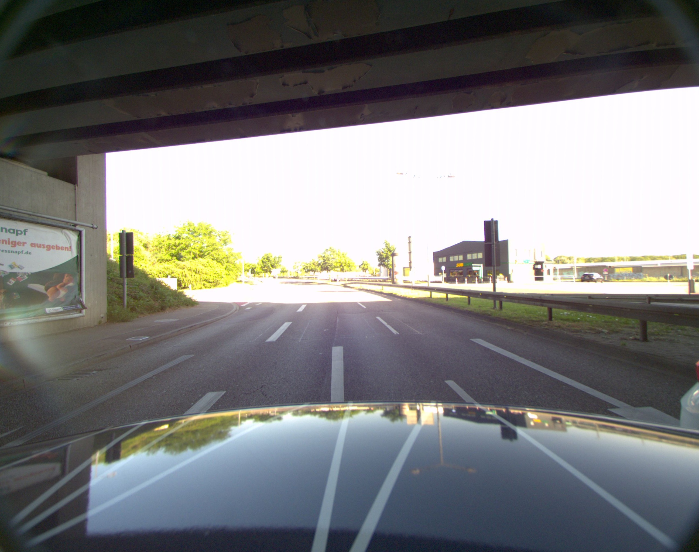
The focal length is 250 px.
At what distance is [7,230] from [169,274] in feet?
143

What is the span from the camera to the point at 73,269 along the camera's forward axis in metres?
7.36

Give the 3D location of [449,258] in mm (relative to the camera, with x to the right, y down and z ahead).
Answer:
(21326, -4280, 52808)

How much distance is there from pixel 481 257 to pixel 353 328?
148 ft

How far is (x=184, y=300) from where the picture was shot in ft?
50.6

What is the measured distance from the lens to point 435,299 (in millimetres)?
15048

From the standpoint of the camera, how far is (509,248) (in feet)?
135

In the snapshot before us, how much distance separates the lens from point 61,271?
7.08 m

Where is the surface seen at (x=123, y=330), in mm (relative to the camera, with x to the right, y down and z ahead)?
(-7460, 1692, 8039)

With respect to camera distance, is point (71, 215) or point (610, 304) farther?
point (610, 304)

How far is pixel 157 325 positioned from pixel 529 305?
40.5 feet

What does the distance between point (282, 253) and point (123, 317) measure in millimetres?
49842

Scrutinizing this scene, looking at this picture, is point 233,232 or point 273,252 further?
point 273,252

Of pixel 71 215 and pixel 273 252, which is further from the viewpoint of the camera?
pixel 273 252

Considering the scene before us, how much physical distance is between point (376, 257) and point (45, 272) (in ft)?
172

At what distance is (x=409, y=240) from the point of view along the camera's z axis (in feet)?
79.1

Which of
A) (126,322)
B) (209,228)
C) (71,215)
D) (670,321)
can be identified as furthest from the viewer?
(209,228)

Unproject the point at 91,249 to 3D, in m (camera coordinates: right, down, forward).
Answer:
(-8.43, -0.96, 7.97)

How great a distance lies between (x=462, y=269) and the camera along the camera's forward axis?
5546cm

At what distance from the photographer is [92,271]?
26.3 feet

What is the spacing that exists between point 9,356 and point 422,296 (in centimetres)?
1676

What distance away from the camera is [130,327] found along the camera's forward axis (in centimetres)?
854

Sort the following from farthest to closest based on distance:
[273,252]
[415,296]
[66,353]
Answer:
[273,252] → [415,296] → [66,353]
